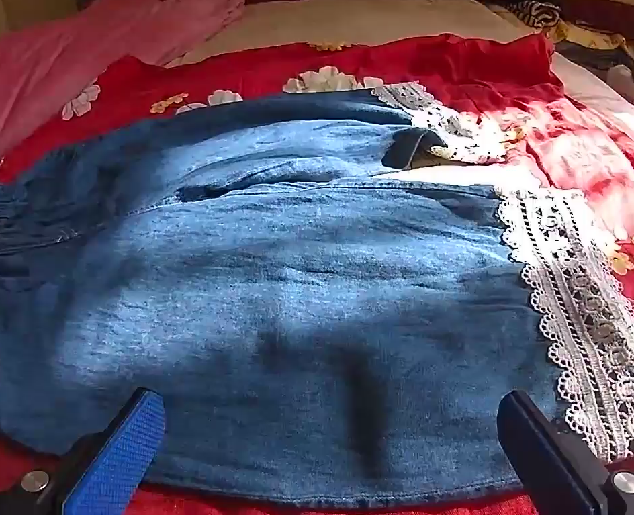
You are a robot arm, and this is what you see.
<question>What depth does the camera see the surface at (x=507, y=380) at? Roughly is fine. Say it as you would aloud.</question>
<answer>Eighteen centimetres.</answer>
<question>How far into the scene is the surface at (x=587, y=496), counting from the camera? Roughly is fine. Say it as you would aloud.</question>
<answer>Six centimetres.</answer>
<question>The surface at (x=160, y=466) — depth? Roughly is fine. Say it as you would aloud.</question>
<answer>Sixteen centimetres.</answer>
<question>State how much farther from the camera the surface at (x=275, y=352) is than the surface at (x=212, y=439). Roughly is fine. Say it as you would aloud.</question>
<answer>Three centimetres.</answer>
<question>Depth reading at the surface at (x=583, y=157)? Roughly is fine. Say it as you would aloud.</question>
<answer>Thirty-two centimetres.</answer>
